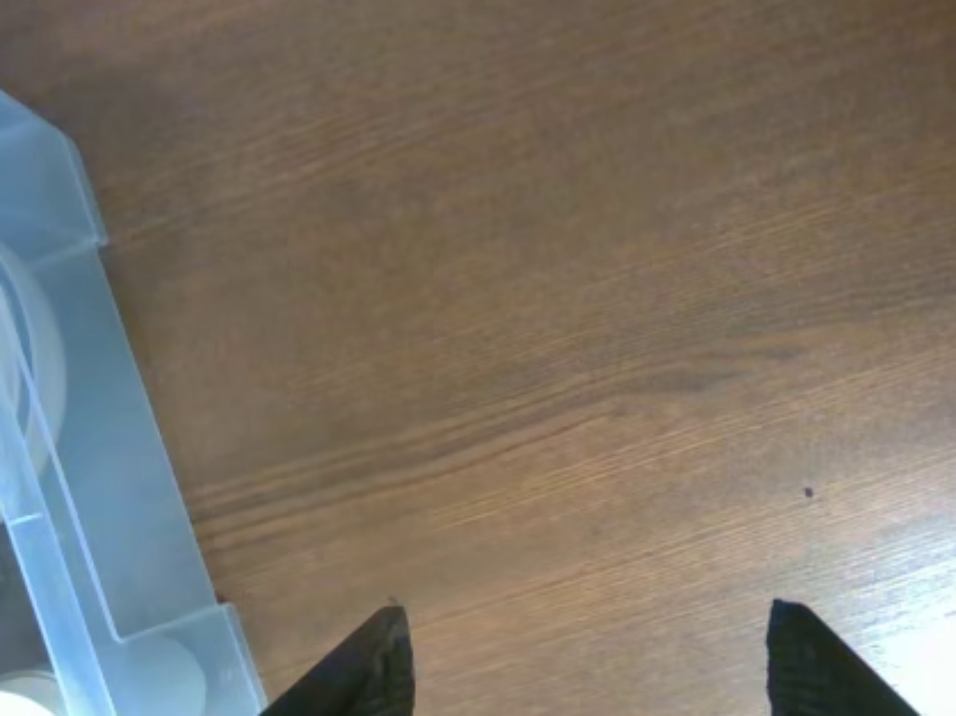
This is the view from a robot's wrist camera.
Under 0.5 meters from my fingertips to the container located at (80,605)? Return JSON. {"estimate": true}
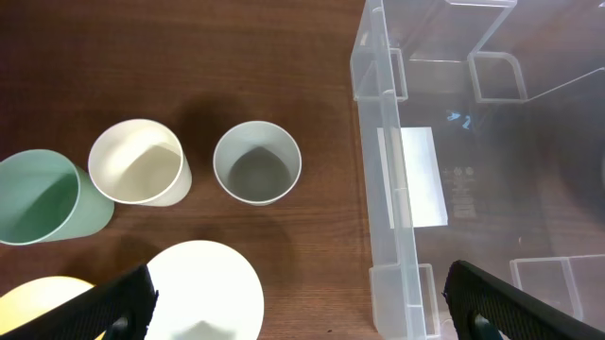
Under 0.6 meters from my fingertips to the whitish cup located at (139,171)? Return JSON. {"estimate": true}
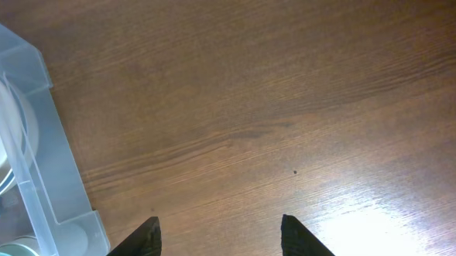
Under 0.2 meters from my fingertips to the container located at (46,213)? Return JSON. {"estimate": false}
